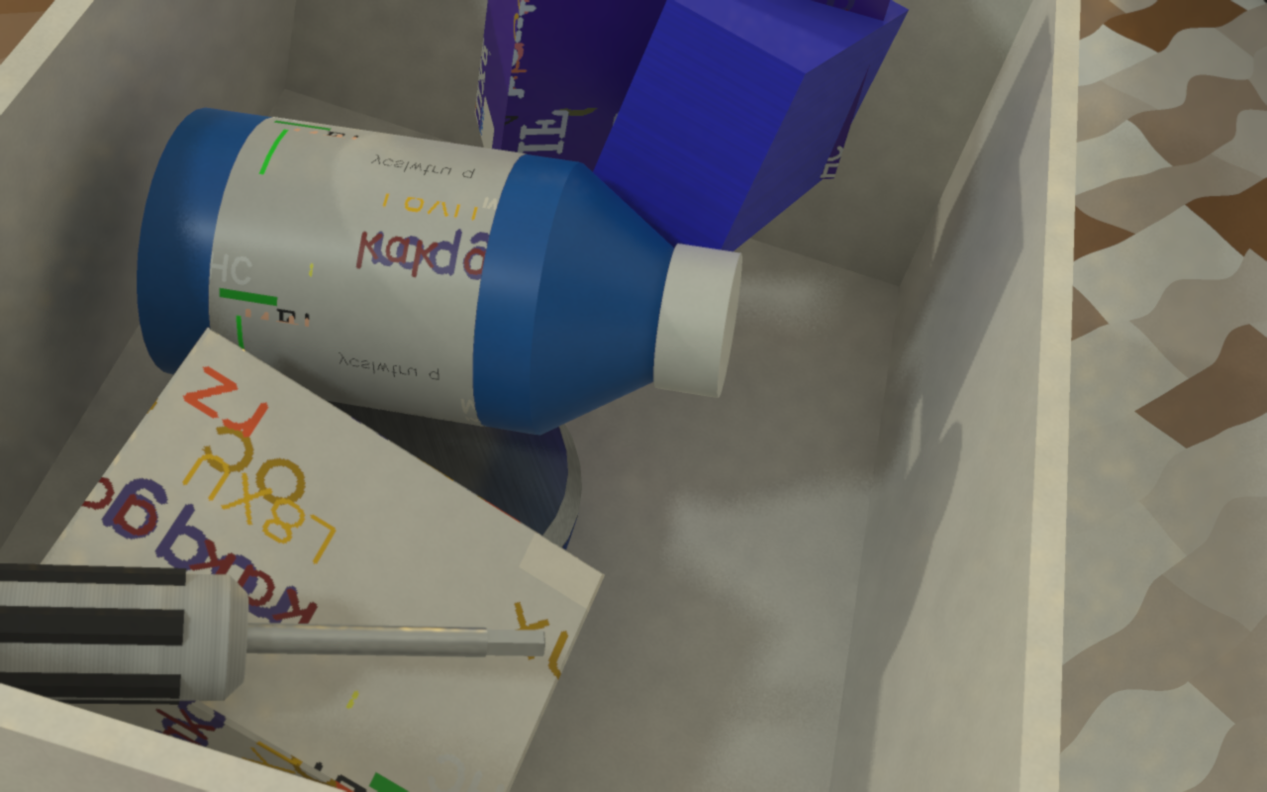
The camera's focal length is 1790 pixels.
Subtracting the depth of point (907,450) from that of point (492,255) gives -9 cm.
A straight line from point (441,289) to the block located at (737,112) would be 7 cm long.
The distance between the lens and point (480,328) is 35 cm.
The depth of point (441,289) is 35 cm.
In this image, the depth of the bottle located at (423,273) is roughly 35 cm.
